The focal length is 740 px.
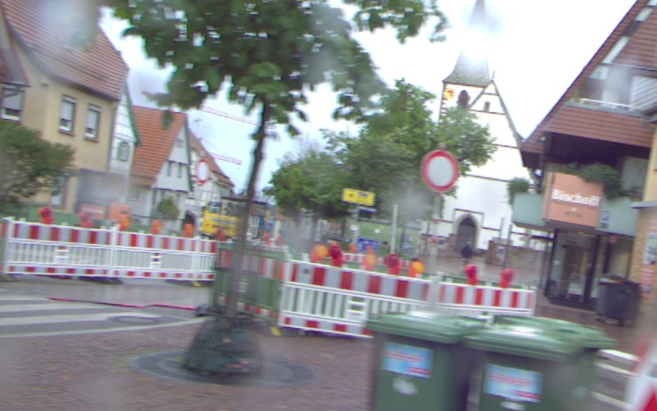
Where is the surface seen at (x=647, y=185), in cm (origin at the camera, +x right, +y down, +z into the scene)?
(978, -67, 2143)

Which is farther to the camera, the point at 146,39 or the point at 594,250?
the point at 594,250

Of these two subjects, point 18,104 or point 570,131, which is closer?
point 570,131

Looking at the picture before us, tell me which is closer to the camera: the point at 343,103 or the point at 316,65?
the point at 316,65

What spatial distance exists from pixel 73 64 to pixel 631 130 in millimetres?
22769

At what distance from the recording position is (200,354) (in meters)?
7.63

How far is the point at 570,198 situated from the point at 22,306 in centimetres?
1866

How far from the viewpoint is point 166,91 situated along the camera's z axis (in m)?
8.15

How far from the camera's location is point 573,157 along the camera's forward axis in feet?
98.1

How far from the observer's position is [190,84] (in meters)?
6.73

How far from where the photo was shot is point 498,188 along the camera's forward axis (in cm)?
7408

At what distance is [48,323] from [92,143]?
23939mm

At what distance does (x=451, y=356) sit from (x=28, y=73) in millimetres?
28939

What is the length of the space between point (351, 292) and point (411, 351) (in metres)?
6.36

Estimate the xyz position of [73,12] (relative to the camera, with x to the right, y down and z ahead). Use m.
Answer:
(-2.24, -1.66, 7.32)

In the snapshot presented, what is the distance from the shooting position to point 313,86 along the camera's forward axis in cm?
713

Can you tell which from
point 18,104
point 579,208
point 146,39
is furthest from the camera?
point 18,104

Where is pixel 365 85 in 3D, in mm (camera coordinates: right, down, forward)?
(372, -1079, 7086)

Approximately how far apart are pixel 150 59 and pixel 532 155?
26.8 m

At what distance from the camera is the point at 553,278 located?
31190 mm

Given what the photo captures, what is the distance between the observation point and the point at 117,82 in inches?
1440

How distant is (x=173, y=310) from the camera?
12572 millimetres

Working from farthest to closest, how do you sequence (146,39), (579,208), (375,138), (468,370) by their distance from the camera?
(579,208) → (375,138) → (146,39) → (468,370)
